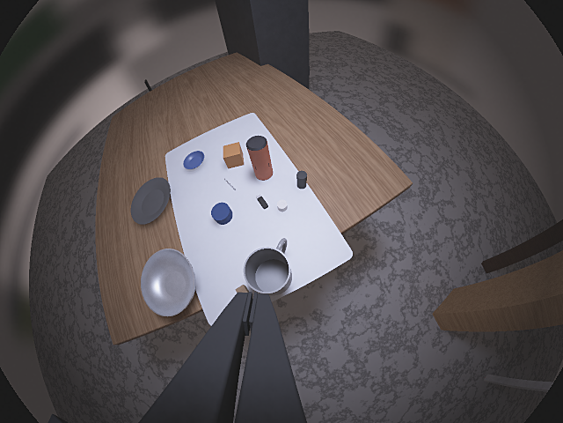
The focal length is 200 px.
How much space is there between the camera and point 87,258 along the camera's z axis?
1.473 meters

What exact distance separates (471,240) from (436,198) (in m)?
0.543

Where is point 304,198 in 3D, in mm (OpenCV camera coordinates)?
(63, -34, 536)

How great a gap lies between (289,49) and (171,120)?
0.795 metres

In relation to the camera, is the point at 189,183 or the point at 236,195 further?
the point at 189,183

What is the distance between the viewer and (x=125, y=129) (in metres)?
0.832

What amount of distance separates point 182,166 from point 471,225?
2.295m

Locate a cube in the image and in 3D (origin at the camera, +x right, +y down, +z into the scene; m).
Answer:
(242, 289), at (-0.088, 0.175, 0.422)

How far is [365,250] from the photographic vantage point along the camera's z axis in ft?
4.410

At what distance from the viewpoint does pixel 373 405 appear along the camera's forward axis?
81.7cm

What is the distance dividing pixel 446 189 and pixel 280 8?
2021 mm

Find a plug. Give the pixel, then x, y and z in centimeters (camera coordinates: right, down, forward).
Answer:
(262, 201), at (-5.1, -2.7, 53.3)

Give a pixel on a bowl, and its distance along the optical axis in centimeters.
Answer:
(168, 282), 45.5 centimeters

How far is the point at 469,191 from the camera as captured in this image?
1.460 m

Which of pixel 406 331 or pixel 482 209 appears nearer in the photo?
pixel 406 331

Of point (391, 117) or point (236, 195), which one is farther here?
point (391, 117)

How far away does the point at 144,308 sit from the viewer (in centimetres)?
42.6

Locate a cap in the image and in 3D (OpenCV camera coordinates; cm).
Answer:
(281, 205), at (0.1, -1.5, 51.1)

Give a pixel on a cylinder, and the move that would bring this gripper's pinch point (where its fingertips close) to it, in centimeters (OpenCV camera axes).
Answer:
[222, 213], offset (-14.1, -3.6, 41.5)

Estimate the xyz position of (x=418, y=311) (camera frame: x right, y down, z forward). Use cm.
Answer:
(99.7, 72.8, 109.3)

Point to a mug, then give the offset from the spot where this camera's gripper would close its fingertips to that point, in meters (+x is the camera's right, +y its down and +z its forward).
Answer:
[268,270], offset (-0.017, 0.095, 0.367)

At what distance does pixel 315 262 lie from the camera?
459 mm

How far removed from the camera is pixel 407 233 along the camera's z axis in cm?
136.1
